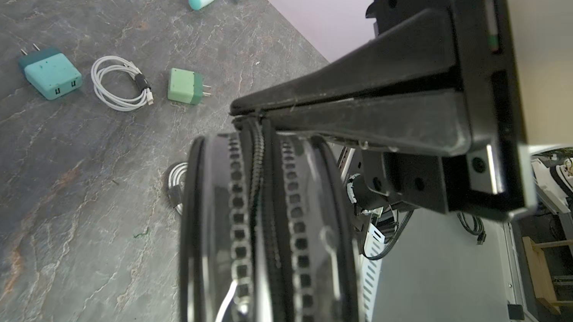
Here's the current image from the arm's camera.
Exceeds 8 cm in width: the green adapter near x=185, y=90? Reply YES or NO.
NO
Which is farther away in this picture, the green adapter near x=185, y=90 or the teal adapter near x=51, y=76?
The green adapter
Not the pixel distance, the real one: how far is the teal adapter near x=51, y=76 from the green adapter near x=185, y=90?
About 5.8 in
